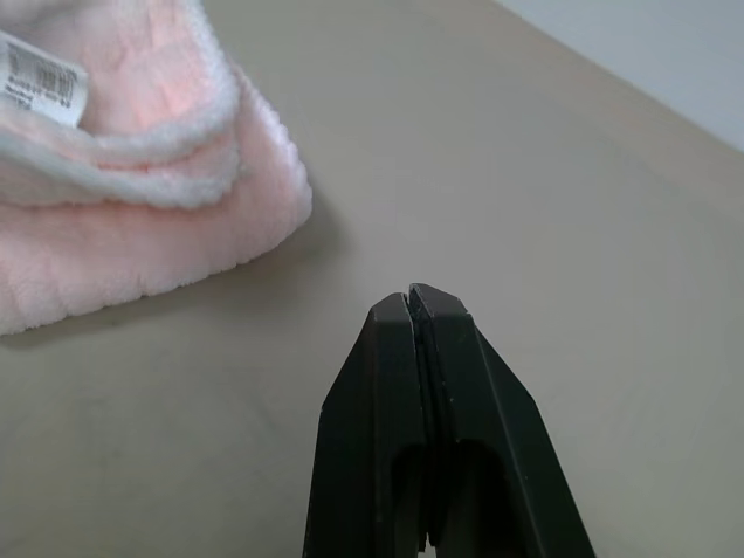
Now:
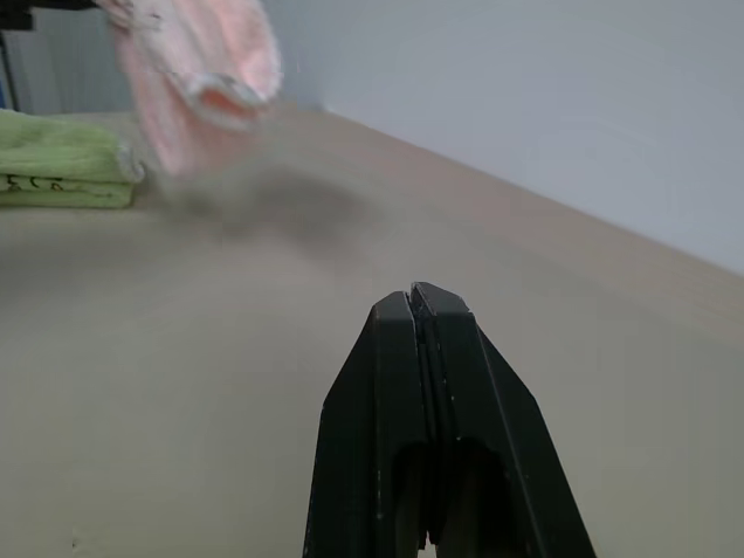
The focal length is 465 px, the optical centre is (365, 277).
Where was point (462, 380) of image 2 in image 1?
on the gripper
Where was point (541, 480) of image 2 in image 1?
on the gripper
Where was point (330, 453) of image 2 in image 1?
on the gripper
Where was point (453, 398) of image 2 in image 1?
on the gripper
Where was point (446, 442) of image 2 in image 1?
on the gripper
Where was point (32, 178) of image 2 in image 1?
out of view
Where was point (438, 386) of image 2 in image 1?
on the gripper
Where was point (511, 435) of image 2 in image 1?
on the gripper
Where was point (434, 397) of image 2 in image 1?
on the gripper
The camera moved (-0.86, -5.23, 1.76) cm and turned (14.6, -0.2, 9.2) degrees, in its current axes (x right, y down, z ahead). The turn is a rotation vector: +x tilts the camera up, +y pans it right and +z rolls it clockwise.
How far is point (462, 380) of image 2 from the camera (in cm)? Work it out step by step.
Match in image 1: it moves with the camera, so can't triangulate
Estimated depth ≈ 6.4 cm
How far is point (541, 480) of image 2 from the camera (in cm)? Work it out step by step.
Match in image 1: it moves with the camera, so can't triangulate
Estimated depth ≈ 5.7 cm
